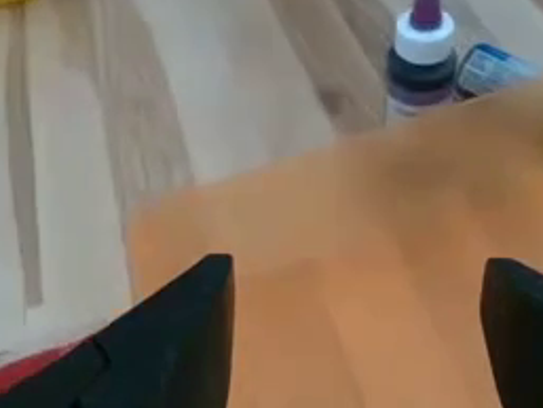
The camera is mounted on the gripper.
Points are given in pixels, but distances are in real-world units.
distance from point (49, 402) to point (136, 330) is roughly 1.7 cm
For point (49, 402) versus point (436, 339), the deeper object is point (436, 339).
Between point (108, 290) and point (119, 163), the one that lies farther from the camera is point (119, 163).
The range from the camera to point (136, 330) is 7.9 cm.
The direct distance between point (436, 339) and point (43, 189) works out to 23.7 cm.
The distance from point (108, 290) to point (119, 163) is 8.9 cm.
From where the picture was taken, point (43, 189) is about 40.4 cm away.
